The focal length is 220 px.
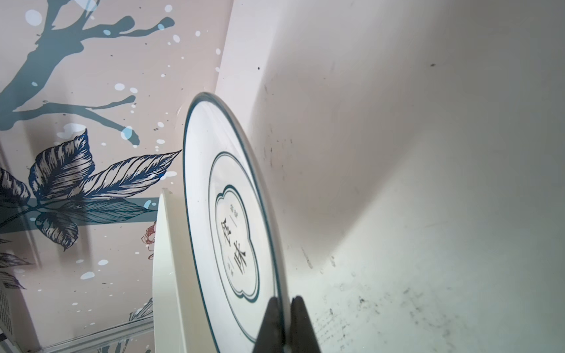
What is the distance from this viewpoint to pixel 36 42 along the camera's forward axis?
1.050 ft

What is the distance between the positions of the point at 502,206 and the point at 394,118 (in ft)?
0.229

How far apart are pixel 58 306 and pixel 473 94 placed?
1.010 meters

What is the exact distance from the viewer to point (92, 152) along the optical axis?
1.450 ft

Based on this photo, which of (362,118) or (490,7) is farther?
(362,118)

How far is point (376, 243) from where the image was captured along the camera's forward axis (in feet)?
0.495

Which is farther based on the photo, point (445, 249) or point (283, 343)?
point (445, 249)

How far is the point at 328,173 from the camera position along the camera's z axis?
0.189 metres

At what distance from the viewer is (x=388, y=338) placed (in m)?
0.143

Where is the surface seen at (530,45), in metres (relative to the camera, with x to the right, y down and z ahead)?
(0.105, -0.052, 0.094)

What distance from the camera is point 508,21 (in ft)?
0.325

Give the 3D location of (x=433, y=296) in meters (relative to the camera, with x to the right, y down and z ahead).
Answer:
(0.084, 0.063, 0.122)

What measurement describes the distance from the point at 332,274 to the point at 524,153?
139 millimetres

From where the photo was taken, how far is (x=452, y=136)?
0.116m

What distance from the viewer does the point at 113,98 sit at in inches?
15.73

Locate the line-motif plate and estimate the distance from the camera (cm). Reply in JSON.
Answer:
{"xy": [231, 226], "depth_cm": 15.6}

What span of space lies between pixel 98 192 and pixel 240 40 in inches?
17.24

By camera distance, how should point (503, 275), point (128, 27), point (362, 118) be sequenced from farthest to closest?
point (128, 27), point (362, 118), point (503, 275)
